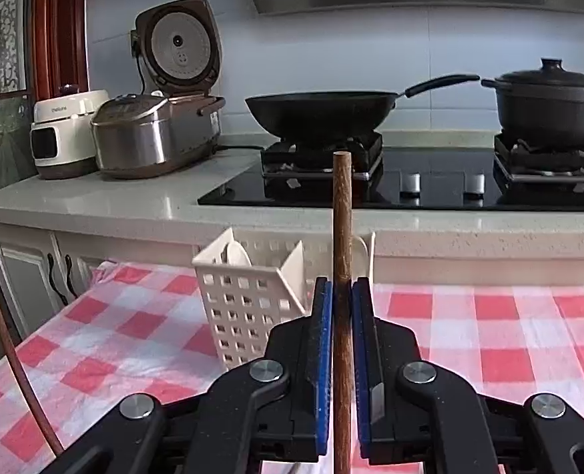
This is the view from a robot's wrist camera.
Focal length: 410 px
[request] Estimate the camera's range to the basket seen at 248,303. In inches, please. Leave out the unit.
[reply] 14.3
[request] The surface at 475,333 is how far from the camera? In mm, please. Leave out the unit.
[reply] 449
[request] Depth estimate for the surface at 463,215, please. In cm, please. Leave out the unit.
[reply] 55.3
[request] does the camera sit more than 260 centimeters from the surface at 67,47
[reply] No
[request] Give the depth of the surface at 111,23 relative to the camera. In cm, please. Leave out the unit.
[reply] 121.2
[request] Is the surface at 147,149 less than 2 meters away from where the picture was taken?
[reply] Yes
